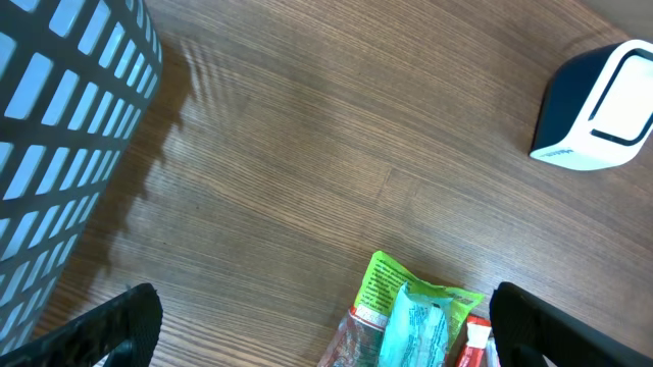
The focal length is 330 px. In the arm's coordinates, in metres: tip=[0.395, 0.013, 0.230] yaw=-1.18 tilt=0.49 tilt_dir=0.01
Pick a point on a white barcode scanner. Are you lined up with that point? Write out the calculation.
White barcode scanner: pixel (595, 122)
Where the gripper would land: (279, 215)
Offset right in the image: about 0.302 m
Offset up in the image: about 0.097 m
Image right, in the arm's axes = (cos(yaw), sin(yaw)) = (cos(-1.18), sin(-1.18)) = (0.381, -0.925)
Image up, in the arm's axes = (-sin(yaw), cos(yaw)) = (0.925, 0.381)
Move = offset right * image right + offset up * image up = 0.302 * (0.381, -0.925) + 0.097 * (0.925, 0.381) = (0.205, -0.242) m
Target = tip + move = (0.395, 0.013) + (0.205, -0.242) = (0.600, -0.229) m
Length of the move = sqrt(0.205^2 + (-0.242)^2) = 0.317 m
Lined up (within 0.02 m)? 0.317 >= 0.02, so no
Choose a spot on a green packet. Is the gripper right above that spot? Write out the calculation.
Green packet: pixel (386, 276)
Where the gripper would land: (279, 215)
Offset right in the image: about 0.105 m
Offset up in the image: about -0.060 m
Image right, in the arm's axes = (cos(yaw), sin(yaw)) = (cos(-1.18), sin(-1.18)) = (0.381, -0.925)
Image up, in the arm's axes = (-sin(yaw), cos(yaw)) = (0.925, 0.381)
Move = offset right * image right + offset up * image up = 0.105 * (0.381, -0.925) + (-0.060) * (0.925, 0.381) = (-0.015, -0.120) m
Target = tip + move = (0.395, 0.013) + (-0.015, -0.120) = (0.380, -0.107) m
Length of the move = sqrt((-0.015)^2 + (-0.120)^2) = 0.121 m
Lined up (within 0.02 m)? 0.121 >= 0.02, so no
